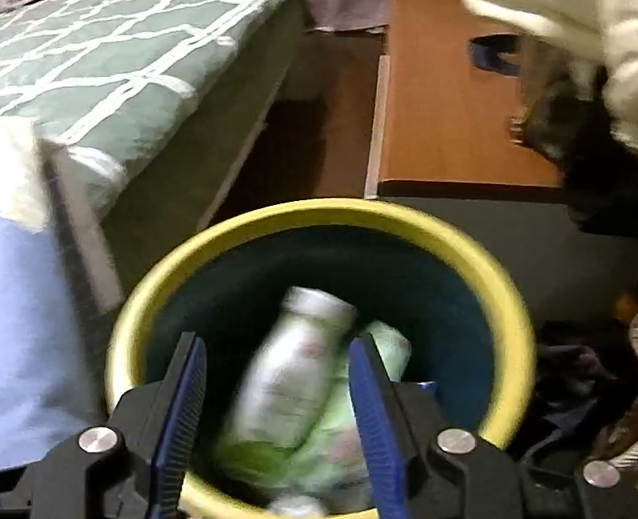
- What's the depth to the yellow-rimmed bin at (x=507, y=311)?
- About 272 mm
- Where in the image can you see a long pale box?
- Long pale box not visible
